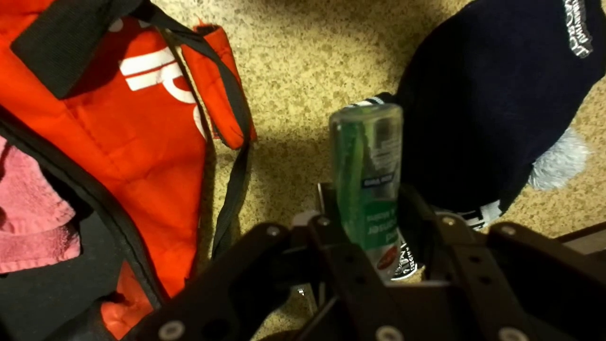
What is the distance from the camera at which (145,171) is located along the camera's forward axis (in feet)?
0.849

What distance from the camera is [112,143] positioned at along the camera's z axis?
241 mm

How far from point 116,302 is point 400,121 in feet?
0.943

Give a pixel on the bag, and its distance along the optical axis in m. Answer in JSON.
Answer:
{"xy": [137, 147], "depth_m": 0.252}

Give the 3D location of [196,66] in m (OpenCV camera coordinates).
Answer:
(-0.092, -0.089, 0.294)

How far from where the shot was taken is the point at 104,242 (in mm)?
344

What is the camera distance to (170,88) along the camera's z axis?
0.282 m

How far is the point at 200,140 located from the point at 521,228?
0.245m

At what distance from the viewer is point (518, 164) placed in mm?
349

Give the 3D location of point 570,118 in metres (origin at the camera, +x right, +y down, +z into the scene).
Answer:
(0.266, -0.053, 0.349)

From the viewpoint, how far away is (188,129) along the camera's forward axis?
0.289 metres

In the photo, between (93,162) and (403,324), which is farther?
(93,162)

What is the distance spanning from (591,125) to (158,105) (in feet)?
1.542

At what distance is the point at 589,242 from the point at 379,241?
1.501ft

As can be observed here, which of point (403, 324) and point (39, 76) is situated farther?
point (39, 76)

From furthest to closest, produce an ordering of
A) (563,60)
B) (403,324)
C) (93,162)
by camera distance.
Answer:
(563,60), (93,162), (403,324)

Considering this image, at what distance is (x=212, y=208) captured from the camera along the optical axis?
36.2 centimetres

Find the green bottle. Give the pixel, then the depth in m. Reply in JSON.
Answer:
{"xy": [366, 180], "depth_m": 0.146}

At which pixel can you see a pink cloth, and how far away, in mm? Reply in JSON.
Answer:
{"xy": [33, 199], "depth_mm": 269}

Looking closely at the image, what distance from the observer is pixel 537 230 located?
0.455m
